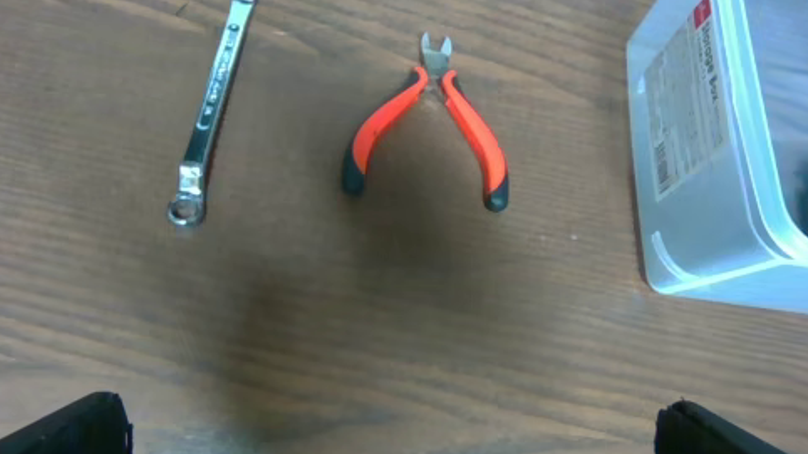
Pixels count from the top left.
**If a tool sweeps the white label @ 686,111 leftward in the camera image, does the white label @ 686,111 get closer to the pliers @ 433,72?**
yes

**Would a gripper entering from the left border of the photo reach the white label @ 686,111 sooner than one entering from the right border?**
no

